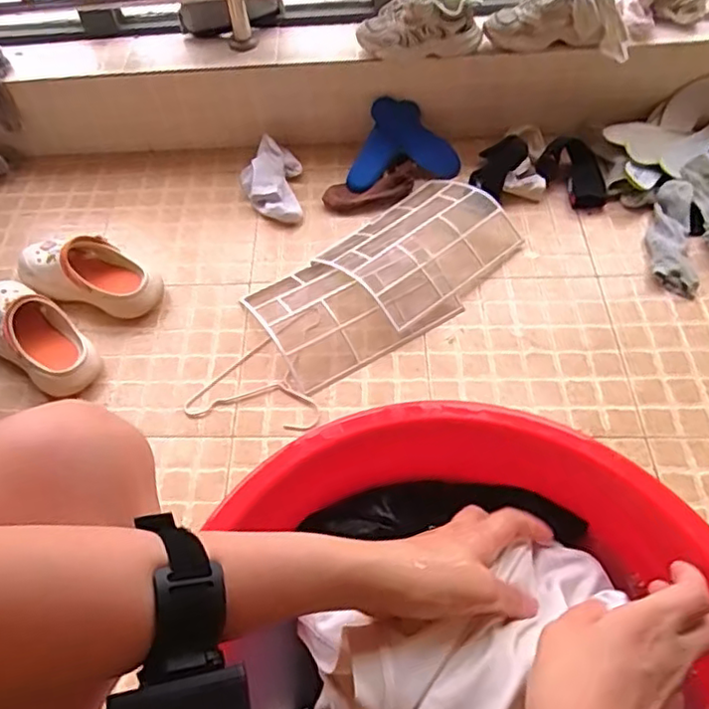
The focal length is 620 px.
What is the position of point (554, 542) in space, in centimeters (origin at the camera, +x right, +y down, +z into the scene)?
(15.0, 14.1, 49.2)

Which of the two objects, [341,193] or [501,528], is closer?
[501,528]

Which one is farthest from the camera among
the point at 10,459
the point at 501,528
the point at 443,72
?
the point at 443,72

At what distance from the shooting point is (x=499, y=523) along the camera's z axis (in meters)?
0.452

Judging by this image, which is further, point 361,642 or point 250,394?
point 250,394

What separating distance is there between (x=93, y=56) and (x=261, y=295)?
1.975ft

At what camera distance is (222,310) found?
1.105 m

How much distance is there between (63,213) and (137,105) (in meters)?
0.267

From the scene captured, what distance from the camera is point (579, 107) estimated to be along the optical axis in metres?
1.252

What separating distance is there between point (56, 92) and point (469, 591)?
1234 mm

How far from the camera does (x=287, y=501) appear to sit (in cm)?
48.7

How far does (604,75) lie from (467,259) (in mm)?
459

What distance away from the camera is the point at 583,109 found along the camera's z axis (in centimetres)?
125.3

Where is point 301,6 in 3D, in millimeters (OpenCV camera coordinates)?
(-105, -690, 1200)

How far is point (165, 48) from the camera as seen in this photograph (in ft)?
3.945

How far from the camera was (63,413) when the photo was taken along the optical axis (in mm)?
388

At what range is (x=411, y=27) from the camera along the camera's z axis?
1.117 metres

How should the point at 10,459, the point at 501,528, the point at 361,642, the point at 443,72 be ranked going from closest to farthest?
the point at 10,459 < the point at 361,642 < the point at 501,528 < the point at 443,72

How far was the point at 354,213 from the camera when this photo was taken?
1.209 meters

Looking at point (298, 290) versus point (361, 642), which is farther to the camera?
point (298, 290)

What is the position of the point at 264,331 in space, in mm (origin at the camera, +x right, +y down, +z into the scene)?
(-159, -40, 1073)

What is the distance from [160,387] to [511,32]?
888 millimetres

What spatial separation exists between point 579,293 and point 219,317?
0.628m
